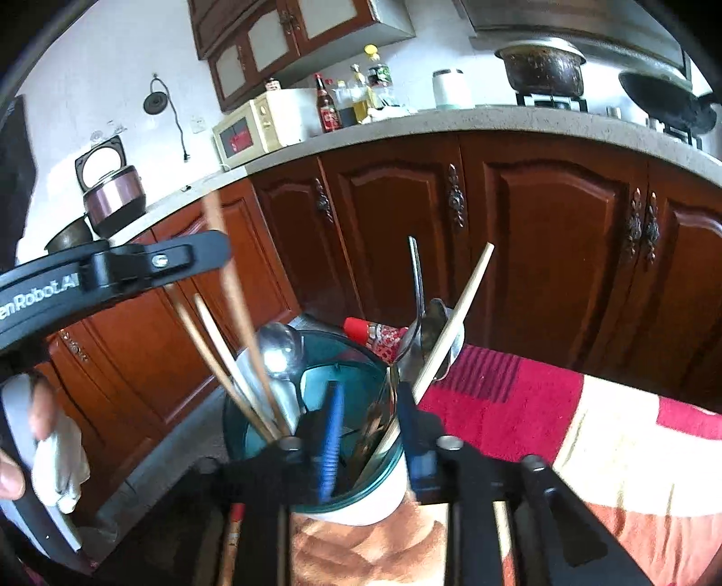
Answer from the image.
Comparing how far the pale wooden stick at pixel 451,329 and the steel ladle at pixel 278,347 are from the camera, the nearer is the pale wooden stick.
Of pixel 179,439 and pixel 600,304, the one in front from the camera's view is pixel 600,304.
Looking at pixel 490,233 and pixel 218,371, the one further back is pixel 490,233.
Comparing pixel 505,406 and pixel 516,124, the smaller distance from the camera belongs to pixel 505,406.
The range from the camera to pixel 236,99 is 1011 millimetres.
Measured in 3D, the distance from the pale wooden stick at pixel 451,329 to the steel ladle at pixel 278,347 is 122 millimetres.
